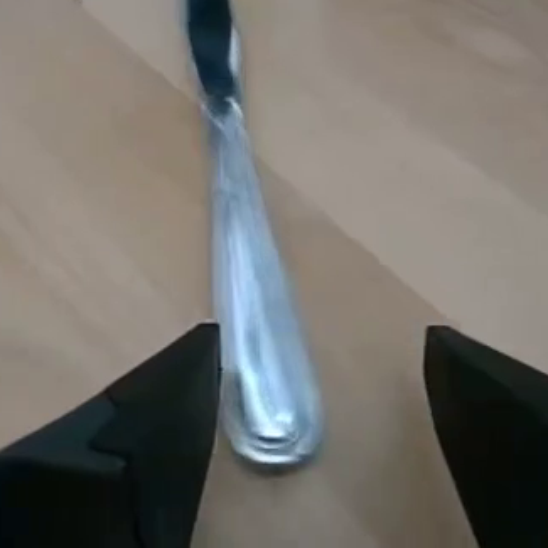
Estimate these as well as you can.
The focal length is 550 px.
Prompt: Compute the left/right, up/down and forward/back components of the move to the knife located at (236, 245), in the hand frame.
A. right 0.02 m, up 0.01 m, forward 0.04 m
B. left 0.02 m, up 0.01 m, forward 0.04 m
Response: B

